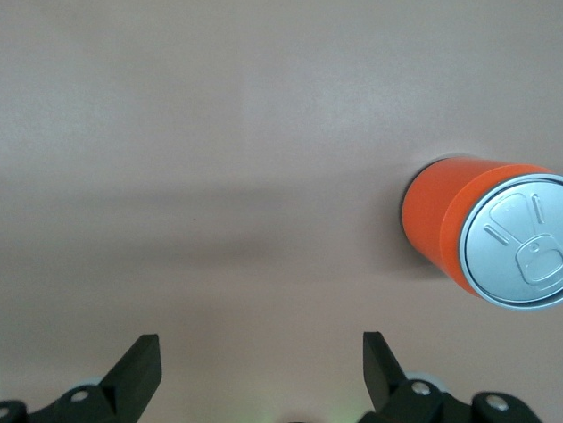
From the viewpoint of this photo, pixel x=411, y=369 is 65 cm away.
Measured in 3D, the distance from pixel x=261, y=369 to pixel x=411, y=369 is 29 cm.
The range from the camera to pixel x=420, y=171 is 57 cm.
Measured from the camera, pixel x=269, y=403 is 68 cm away.
Pixel x=354, y=119 appears at a camera distance of 56 cm.
